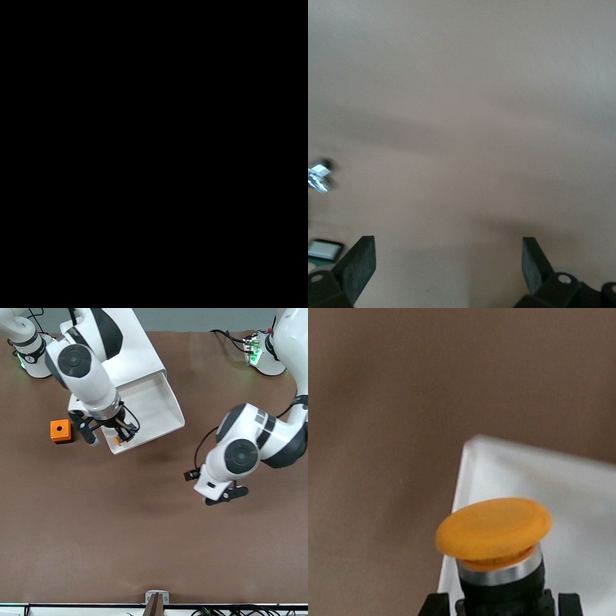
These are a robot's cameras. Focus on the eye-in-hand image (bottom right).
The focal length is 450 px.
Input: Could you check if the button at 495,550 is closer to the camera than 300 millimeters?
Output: yes
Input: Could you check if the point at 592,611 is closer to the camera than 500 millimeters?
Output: yes
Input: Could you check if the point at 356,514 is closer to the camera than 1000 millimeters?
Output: yes
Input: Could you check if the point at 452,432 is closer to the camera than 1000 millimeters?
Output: yes
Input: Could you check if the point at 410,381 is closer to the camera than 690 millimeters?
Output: yes
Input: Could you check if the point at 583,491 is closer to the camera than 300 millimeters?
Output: yes
